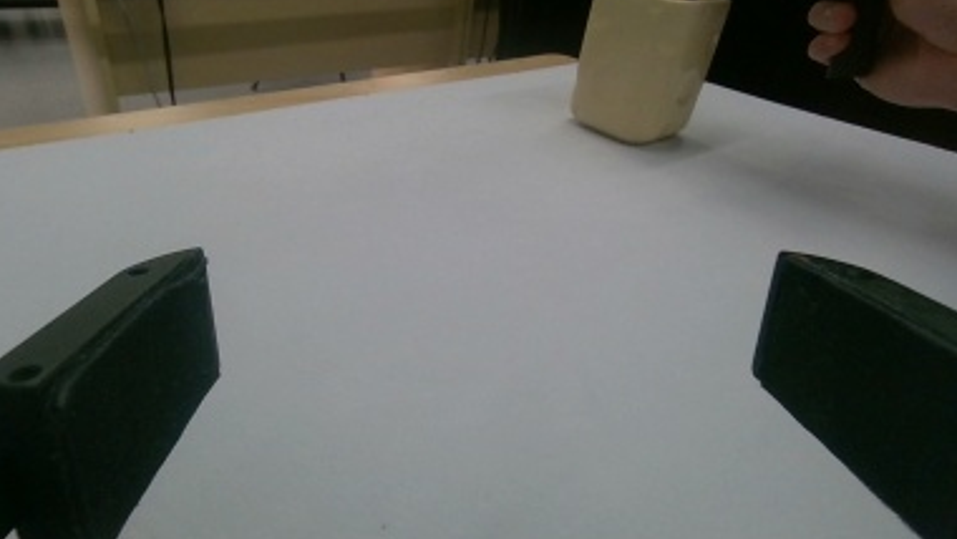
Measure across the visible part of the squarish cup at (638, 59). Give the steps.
True span ≈ 9.7 cm
Edges: (583, 46), (703, 76)
Span in the image = √((703 - 583)² + (76 - 46)²) = 124 px
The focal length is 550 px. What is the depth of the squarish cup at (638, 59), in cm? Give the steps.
Distance = focal length × true span / span in the image = 550 × 9.7 / 124 = 43.0 cm
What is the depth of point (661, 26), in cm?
39.3
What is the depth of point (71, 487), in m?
0.059
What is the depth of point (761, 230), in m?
0.345
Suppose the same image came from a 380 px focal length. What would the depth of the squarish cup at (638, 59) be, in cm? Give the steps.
Distance = focal length × true span / span in the image = 380 × 9.7 / 124 = 29.7 cm
